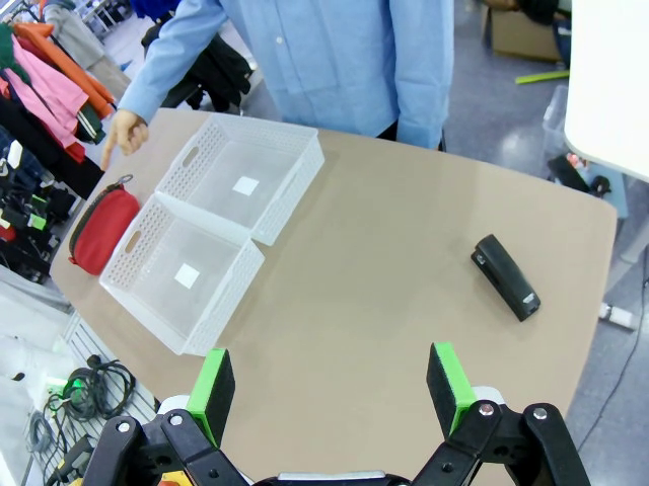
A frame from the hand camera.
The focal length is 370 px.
For the surface at (98, 248) and the surface at (399, 338), whose distance to the camera is larger?

The surface at (98, 248)

Estimate depth: the surface at (116, 366). Use cm.

78.4 centimeters

In this picture, how far from the camera is the surface at (364, 348)? Use cm.

49.1 centimeters

Estimate the camera's range to the surface at (602, 158). Use cm.

48.5 centimeters

How far does the surface at (295, 20) lie from the point of view of this shot? Use cm.

51.3 centimeters

What's the distance from my viewpoint to the surface at (601, 177)? Use cm.

89.5 centimeters

